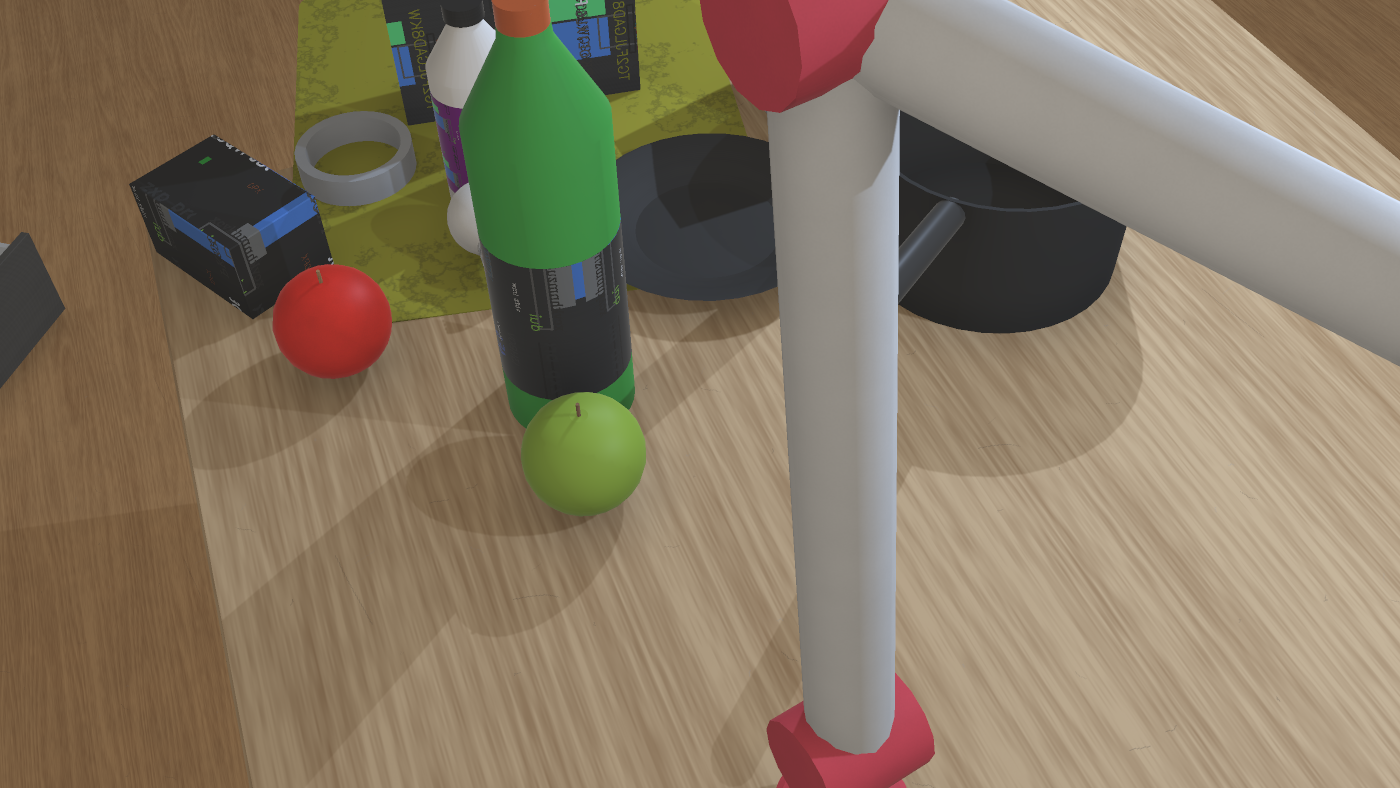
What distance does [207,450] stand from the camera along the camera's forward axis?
3.148ft

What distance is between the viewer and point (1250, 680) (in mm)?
821

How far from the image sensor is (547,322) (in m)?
0.877

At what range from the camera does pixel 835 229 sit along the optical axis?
464 millimetres

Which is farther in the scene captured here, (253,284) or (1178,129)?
(253,284)

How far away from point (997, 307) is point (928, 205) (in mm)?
97

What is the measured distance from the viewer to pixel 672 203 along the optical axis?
1.116 meters

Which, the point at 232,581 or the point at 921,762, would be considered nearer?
the point at 921,762

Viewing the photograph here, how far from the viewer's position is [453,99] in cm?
103.8

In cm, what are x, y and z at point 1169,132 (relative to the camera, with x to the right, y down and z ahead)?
(13.5, -7.5, 40.9)

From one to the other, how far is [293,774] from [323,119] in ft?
2.019

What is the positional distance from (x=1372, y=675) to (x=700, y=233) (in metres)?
0.552

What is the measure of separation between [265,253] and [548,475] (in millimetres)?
307

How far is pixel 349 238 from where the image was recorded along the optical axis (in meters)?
1.103

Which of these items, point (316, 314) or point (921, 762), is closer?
point (921, 762)

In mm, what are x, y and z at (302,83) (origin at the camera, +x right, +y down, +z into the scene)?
(-348, -272, 1246)

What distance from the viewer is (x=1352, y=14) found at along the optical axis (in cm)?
257.0

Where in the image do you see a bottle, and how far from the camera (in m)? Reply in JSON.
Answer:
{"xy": [547, 215], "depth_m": 0.815}
